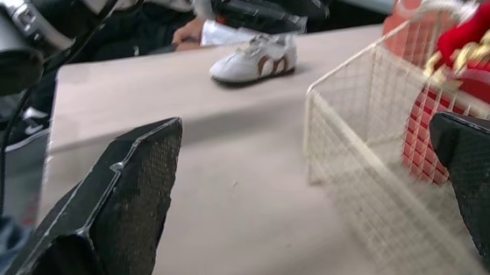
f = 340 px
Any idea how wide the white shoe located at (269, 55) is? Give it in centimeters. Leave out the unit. 6.4
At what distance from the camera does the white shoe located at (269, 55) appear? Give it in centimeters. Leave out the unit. 56.7
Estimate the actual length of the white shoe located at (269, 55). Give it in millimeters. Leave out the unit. 146
